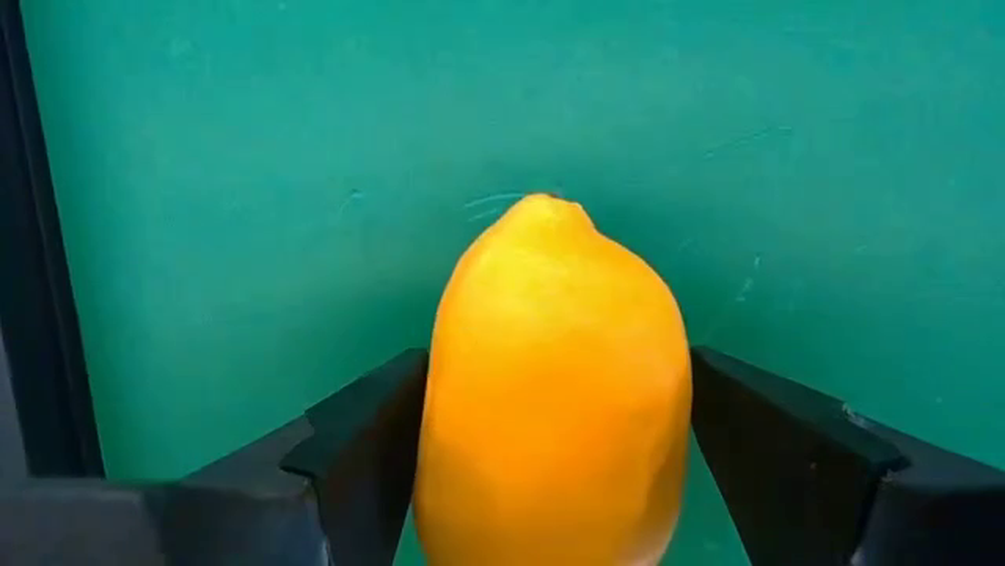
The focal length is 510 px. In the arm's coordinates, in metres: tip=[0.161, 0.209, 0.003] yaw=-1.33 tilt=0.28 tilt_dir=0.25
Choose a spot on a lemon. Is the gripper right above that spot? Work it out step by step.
Lemon: pixel (548, 392)
Spot straight below the gripper: (553, 377)
Offset right in the picture ~ -0.004 m
Offset up in the picture ~ 0.005 m, after correcting for the viewing angle (in raw pixels, the point is below the landing spot)
Picture right, in the arm's axes = (cos(yaw), sin(yaw)) = (cos(-1.33), sin(-1.33)) = (0.238, -0.971)
Picture up, in the arm's axes = (-sin(yaw), cos(yaw)) = (0.971, 0.238)
Move = offset right * picture right + offset up * picture up = -0.004 * (0.238, -0.971) + 0.005 * (0.971, 0.238) = (0.004, 0.005) m
Goal = tip + move = (0.161, 0.209) + (0.004, 0.005) = (0.165, 0.214) m
Length of the move = sqrt(0.004**2 + 0.005**2) = 0.006 m
Lined up (within 0.02 m)? 0.006 < 0.02, so yes
